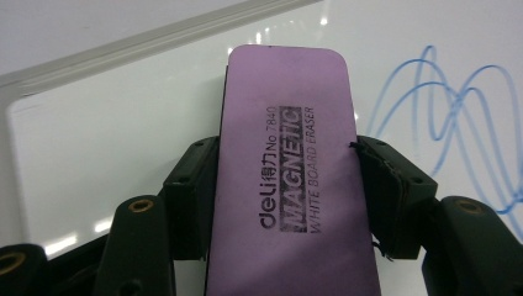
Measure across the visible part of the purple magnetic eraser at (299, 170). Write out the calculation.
Physical size ≈ 4.4 cm
Edge pixels: (218, 170), (359, 170)
Size in pixels = 359 - 218 = 141 px
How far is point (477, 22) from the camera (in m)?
0.17
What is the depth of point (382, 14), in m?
0.17
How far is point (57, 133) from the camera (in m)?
0.12
